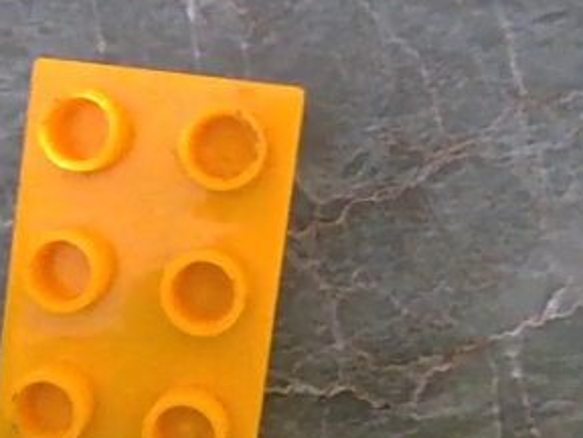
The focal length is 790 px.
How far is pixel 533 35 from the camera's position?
9.7 centimetres

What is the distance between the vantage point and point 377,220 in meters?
0.098

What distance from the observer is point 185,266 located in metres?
0.084

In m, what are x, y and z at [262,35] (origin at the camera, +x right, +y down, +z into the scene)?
(-0.004, -0.023, 0.097)

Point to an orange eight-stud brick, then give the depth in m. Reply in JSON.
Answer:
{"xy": [146, 329], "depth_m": 0.087}

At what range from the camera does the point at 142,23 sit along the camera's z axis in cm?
9.8

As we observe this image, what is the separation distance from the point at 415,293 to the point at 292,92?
0.030 metres

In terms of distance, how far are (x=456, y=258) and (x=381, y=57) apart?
0.026 m

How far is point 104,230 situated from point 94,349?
1.3 cm

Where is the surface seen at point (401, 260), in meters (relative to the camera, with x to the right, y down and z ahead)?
(0.013, 0.005, 0.098)

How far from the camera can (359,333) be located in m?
0.099

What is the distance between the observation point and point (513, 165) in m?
0.097

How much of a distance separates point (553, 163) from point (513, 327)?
2.0cm

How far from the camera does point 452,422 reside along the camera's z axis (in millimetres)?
99

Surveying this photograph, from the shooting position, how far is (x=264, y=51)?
9.7cm
